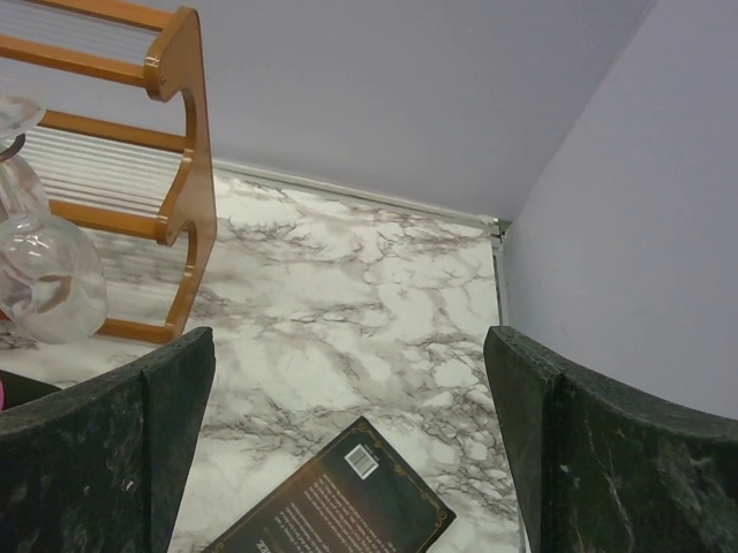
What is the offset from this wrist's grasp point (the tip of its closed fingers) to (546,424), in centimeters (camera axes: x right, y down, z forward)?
(4.6, 1.4, -4.8)

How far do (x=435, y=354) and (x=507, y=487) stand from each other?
0.177 meters

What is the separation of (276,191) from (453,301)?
1.050 ft

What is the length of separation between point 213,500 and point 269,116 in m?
0.508

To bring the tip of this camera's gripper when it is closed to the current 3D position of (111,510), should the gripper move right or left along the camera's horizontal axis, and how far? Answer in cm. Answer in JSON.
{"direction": "left", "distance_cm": 4.4}

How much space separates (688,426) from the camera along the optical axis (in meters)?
0.065

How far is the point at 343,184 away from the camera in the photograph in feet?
2.456

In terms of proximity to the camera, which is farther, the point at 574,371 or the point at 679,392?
the point at 679,392

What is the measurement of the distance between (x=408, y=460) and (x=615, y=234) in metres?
0.343

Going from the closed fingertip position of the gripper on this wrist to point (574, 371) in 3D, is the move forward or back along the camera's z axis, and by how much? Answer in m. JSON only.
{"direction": "back", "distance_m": 0.048}

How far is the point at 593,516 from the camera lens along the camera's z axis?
0.081m

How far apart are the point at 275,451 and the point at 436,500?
17.9 cm

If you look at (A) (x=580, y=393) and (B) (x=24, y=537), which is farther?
(A) (x=580, y=393)

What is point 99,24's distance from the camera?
0.390 m

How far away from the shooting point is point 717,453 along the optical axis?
52 millimetres

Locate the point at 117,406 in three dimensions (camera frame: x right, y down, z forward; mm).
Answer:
(-51, 25, 89)

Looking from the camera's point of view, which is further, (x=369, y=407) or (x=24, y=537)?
(x=369, y=407)

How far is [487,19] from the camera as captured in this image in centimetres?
53.6

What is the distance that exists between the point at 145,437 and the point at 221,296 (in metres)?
0.499

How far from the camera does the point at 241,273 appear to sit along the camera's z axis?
60.6 centimetres

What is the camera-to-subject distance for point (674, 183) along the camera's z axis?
43.2 centimetres

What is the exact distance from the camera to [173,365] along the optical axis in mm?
115

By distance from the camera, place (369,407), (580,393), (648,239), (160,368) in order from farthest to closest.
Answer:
(369,407), (648,239), (160,368), (580,393)

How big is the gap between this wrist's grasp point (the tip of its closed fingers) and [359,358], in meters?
0.428

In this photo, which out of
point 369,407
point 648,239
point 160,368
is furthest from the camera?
point 369,407

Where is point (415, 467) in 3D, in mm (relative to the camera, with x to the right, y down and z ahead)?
(49, 210, 503)

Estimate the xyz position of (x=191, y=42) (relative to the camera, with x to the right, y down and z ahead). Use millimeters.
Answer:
(-158, -208, 395)
